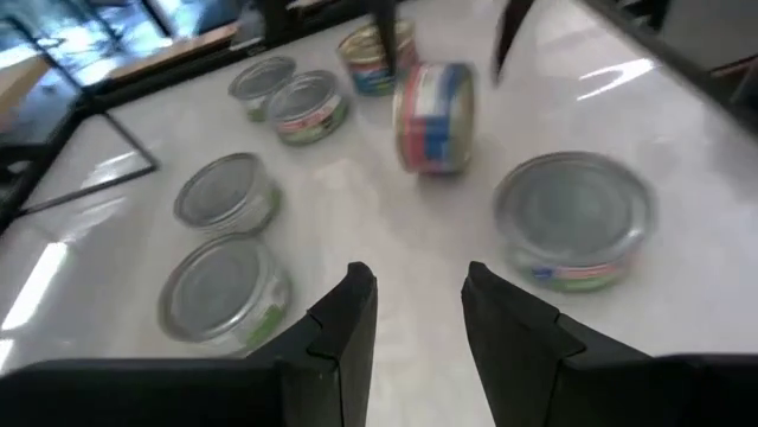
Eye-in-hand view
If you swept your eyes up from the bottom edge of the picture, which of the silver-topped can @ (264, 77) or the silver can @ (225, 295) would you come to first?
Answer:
the silver can
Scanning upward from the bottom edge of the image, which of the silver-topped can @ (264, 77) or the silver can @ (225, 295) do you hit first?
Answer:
the silver can
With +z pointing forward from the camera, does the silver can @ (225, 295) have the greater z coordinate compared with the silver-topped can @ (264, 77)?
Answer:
no
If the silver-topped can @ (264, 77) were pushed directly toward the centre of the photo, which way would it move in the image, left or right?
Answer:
right
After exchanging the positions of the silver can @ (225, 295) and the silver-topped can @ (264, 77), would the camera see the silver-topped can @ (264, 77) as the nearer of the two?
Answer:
yes
